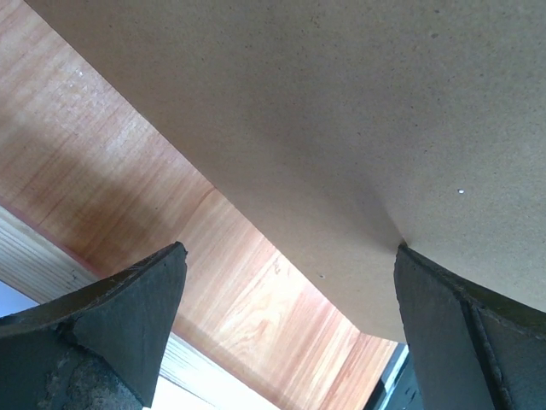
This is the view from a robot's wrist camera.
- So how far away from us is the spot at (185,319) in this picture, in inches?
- 6.9in
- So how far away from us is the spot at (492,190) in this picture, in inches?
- 3.6in
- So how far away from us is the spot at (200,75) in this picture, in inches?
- 4.2in
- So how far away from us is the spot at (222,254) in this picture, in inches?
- 7.0in
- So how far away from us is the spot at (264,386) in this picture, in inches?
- 8.7in
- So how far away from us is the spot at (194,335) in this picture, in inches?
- 7.1in
